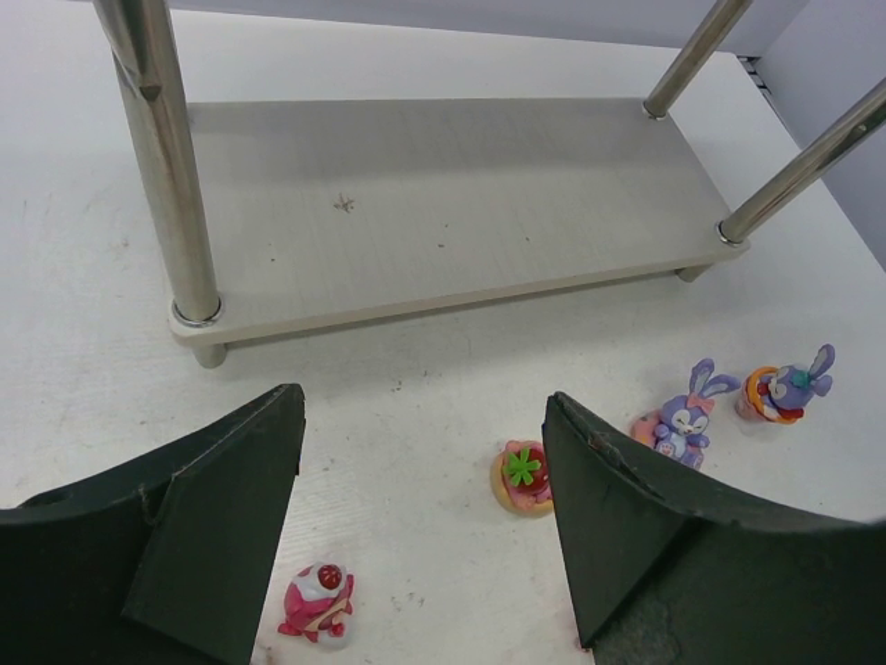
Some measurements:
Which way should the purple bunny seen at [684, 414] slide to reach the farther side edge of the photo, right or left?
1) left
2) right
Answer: 1) left
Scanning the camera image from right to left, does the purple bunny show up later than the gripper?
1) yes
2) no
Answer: 2) no
